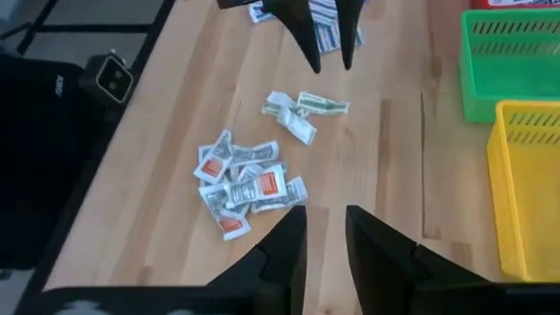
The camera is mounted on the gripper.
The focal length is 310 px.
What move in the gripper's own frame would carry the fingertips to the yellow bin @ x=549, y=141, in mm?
right by 223 mm, down by 22 mm, forward by 188 mm
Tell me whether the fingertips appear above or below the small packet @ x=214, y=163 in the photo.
below
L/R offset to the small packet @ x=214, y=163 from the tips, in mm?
left by 107 mm
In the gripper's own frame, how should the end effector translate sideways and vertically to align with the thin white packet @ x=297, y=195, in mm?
left by 17 mm, down by 78 mm
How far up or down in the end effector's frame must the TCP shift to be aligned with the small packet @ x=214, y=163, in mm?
down by 56 mm
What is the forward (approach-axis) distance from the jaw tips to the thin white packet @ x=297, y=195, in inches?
7.3 in
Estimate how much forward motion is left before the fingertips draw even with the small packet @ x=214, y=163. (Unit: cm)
22.1 cm
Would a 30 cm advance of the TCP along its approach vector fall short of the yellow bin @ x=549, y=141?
no
